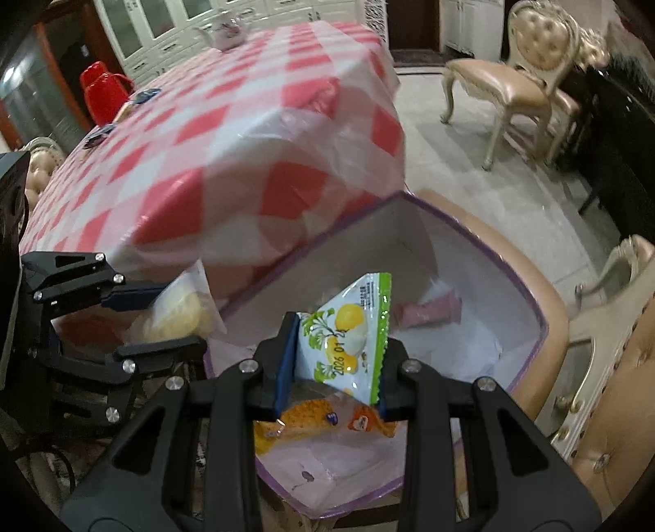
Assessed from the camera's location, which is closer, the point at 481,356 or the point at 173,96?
the point at 481,356

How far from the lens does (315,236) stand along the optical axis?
0.28 meters

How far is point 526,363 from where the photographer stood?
167 mm

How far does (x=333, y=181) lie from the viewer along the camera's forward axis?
0.22 metres

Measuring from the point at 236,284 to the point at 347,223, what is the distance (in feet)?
0.46

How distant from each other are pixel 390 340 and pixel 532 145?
1.86 m

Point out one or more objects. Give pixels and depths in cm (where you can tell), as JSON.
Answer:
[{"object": "teapot", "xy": [224, 31]}, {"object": "red jug", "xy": [102, 95]}, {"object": "cushioned chair seat", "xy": [547, 328]}, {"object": "cookie", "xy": [175, 314], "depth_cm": 11.2}, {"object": "orange packet", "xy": [298, 422], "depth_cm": 22.7}, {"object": "pink packet", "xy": [430, 312], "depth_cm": 30.0}]

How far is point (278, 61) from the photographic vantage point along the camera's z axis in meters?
0.28

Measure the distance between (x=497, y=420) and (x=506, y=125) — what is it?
1294 mm

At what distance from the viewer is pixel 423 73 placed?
1.87m

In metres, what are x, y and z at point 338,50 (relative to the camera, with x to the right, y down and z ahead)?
(0.011, -0.291, 0.267)

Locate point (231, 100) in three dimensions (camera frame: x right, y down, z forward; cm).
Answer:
(-10.5, -16.5, 21.5)

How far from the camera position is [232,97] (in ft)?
0.73

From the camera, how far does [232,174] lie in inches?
6.47

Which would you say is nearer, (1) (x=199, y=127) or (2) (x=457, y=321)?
(1) (x=199, y=127)

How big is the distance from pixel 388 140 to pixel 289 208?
0.15m

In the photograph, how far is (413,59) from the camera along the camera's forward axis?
213.8cm

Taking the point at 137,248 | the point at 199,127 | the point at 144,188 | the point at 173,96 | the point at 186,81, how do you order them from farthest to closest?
the point at 186,81 → the point at 173,96 → the point at 199,127 → the point at 144,188 → the point at 137,248
